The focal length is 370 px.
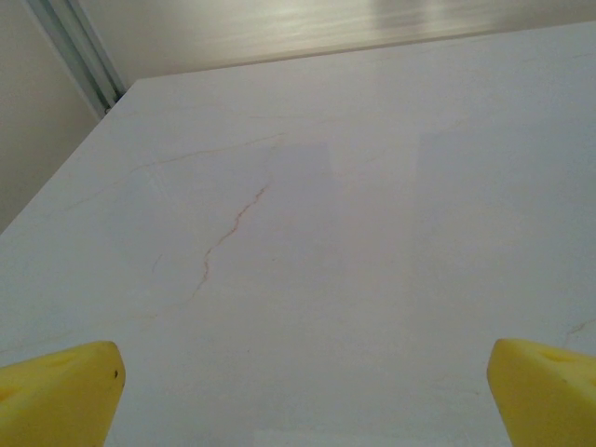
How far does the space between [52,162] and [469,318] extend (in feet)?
1.407

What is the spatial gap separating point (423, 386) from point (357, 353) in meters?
0.031

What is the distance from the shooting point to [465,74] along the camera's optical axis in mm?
324

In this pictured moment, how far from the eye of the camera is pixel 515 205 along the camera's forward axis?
21.2cm

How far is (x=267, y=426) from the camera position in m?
0.153

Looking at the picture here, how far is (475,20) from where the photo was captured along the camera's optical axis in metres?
0.379

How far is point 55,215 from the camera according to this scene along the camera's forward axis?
28.5cm

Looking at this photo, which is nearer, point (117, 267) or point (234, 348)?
point (234, 348)

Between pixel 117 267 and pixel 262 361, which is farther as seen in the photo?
pixel 117 267

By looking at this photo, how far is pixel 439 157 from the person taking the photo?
9.95 inches

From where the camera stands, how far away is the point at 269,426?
153mm

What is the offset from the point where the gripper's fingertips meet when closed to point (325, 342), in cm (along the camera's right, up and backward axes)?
(1.1, -2.2, -8.1)

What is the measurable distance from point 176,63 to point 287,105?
194mm

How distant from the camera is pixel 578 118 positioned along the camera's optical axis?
25.7 centimetres

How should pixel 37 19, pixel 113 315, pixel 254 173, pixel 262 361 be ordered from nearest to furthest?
pixel 262 361
pixel 113 315
pixel 254 173
pixel 37 19

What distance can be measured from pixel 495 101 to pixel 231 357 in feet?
0.891

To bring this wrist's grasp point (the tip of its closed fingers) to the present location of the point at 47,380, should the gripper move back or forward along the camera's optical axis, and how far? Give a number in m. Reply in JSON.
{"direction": "back", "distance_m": 0.022}

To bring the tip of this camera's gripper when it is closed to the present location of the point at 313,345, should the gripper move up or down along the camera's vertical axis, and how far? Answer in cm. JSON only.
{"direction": "down", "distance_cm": 2.3}

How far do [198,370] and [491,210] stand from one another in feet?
0.598

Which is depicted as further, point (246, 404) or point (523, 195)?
point (523, 195)

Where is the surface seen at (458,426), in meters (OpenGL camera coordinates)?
(0.062, -0.079, -0.141)

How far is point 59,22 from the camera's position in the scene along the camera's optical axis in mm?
400

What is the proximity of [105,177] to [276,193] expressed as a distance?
0.521 feet

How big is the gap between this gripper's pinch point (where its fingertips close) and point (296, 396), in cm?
7.8

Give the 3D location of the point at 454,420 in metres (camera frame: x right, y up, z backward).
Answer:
(0.061, -0.078, -0.142)

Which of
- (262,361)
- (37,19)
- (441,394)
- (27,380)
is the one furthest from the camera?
(37,19)

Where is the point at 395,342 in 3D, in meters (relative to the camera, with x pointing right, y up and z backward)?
(0.045, -0.055, -0.168)
